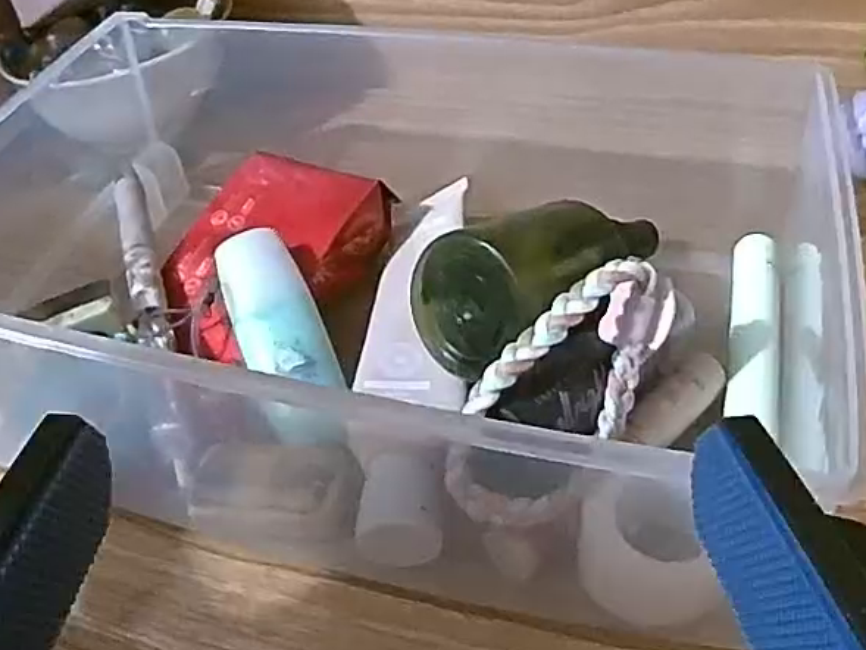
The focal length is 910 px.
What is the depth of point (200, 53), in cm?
33.0
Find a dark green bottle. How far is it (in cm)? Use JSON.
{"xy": [497, 274], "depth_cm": 23.4}
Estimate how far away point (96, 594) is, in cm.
21.9
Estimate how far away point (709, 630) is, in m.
0.186
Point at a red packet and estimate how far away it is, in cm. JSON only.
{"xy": [325, 213], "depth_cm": 29.9}
